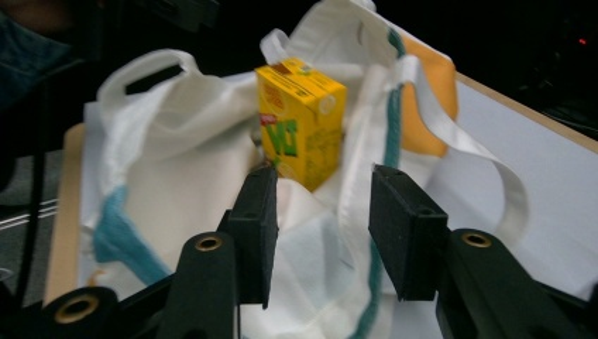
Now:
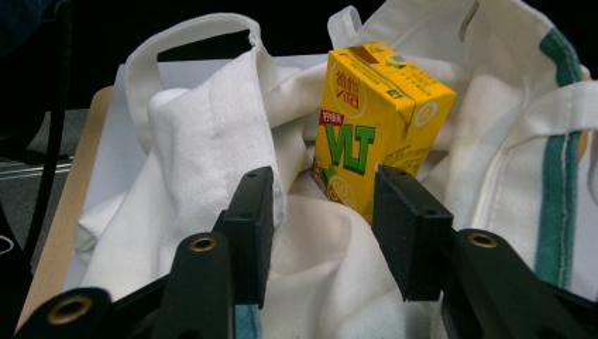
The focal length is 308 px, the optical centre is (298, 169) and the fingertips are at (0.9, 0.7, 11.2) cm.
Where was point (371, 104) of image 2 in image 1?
[288, 103]
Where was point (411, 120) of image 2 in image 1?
[317, 110]
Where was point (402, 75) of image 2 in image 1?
[308, 80]
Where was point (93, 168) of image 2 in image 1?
[81, 193]
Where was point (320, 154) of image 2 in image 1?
[267, 149]
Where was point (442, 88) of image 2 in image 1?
[336, 84]
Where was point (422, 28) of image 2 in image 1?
[332, 40]
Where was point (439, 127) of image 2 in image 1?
[342, 112]
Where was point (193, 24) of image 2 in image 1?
[144, 60]
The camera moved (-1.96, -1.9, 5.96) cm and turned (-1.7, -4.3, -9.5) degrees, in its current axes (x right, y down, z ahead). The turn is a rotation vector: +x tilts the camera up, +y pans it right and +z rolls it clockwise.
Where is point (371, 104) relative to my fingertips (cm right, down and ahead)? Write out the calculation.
Same point in image 1: (288, 103)
Lens distortion: small
Corrected for the turn = (288, 103) rotated by (1.7, 4.3, 9.5) degrees = (323, 94)
Disparity in x = 323 − 371 = -48 px
Pixels from centre = 323 − 298 = 25 px
Depth = (focal length × move right − pixels from centre × move ahead) ÷ disparity = (308 × (-1.96) − 25 × 5.96) ÷ (-48) = (-603.68 − 149) ÷ (-48) = -752.68 ÷ (-48) = 15.7 cm
Right of the camera = (x − centre x) × depth ÷ focal length = (371 − 298) × 15.7 ÷ 308 = 3.7 cm
Down from the camera = (y − centre y) × depth ÷ focal length = (104 − 169) × 15.7 ÷ 308 = -3.3 cm
Offset = (right, down, depth) − fingertips = (3.7, -3.3, 15.7) − (0.9, 0.7, 11.2) = (2.8, -4.0, 4.5) cm
Between the fingers? no
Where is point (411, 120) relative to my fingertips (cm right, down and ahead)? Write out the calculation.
Same point in image 1: (317, 110)
Lens distortion: small
Corrected for the turn = (317, 110) rotated by (1.7, 4.3, 9.5) degrees = (351, 106)
Disparity in x = 351 − 411 = -60 px
Pixels from centre = 351 − 298 = 53 px
Depth = (focal length × move right − pixels from centre × move ahead) ÷ disparity = (308 × (-1.96) − 53 × 5.96) ÷ (-60) = (-603.68 − 315.88) ÷ (-60) = -919.56 ÷ (-60) = 15.3 cm
Right of the camera = (x − centre x) × depth ÷ focal length = (411 − 298) × 15.3 ÷ 308 = 5.6 cm
Down from the camera = (y − centre y) × depth ÷ focal length = (120 − 169) × 15.3 ÷ 308 = -2.4 cm
Offset = (right, down, depth) − fingertips = (5.6, -2.4, 15.3) − (0.9, 0.7, 11.2) = (4.7, -3.1, 4.1) cm
Between the fingers? no
